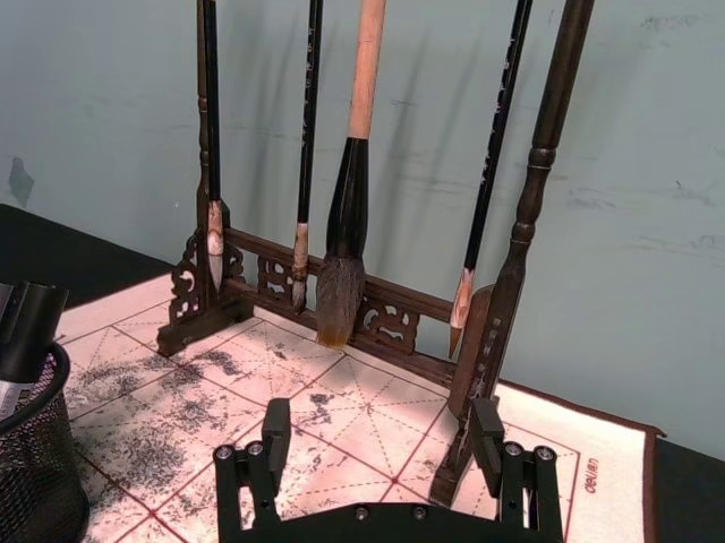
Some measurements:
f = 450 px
Find the distance between the point at x=161, y=87 and the camera. Roughly is fine.
Answer:
50 cm
Find the distance between the point at x=102, y=352 and the camera. Roughly is fine.
Answer:
37 cm
Find the distance between the point at x=184, y=319 and the camera. Roughly is fine.
Answer:
39 cm
Find the distance between the point at x=391, y=298 and the camera. Roughly is fine.
Answer:
30 cm
Find the distance between the point at x=539, y=96 and the camera. Roughly is fine.
Answer:
33 cm
Find the distance between the point at x=296, y=208 and the camera. Roughly is fine.
Answer:
47 cm
What is the depth value of the point at x=636, y=470? Roughly is fine.
Answer:
31 cm
How far is the point at x=296, y=208 from the point at x=161, y=87? Roughly is fine.
Answer:
21 cm
